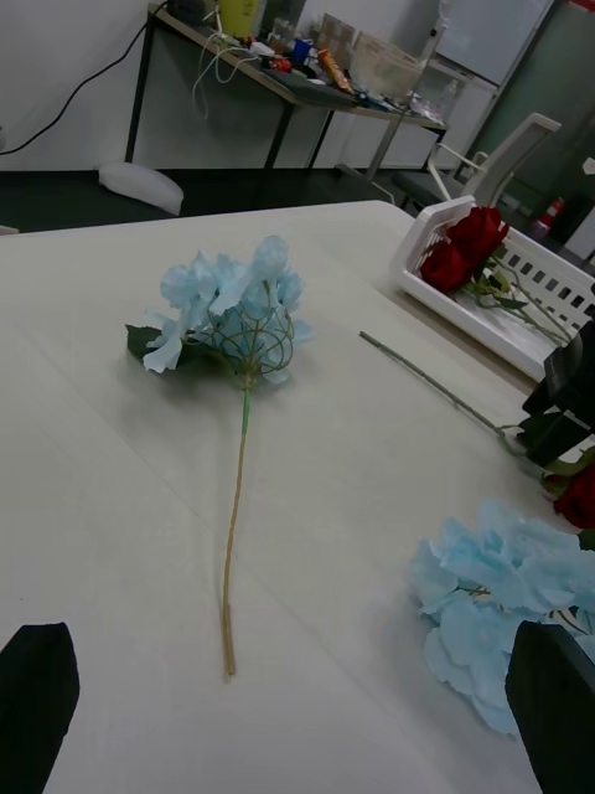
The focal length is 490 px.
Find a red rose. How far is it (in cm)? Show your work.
Position in the image: (445, 268)
Opposite edges: (430, 254), (463, 285)
Apparent span = sqrt((463 - 430)^2 + (285 - 254)^2) = 45 px
Real span: about 6.9 cm
Distance = focal length * real span / apparent span = 490 * 6.9 / 45 = 75.1 cm
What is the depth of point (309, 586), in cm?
32.2
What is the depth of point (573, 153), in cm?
468.7
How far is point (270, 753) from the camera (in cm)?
24.5
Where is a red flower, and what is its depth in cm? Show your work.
Position in the image: (480, 232)
Opposite edges: (466, 217), (494, 250)
Apparent span = sqrt((494 - 466)^2 + (250 - 217)^2) = 43 px
Real span: about 6.8 cm
Distance = focal length * real span / apparent span = 490 * 6.8 / 43 = 77.5 cm
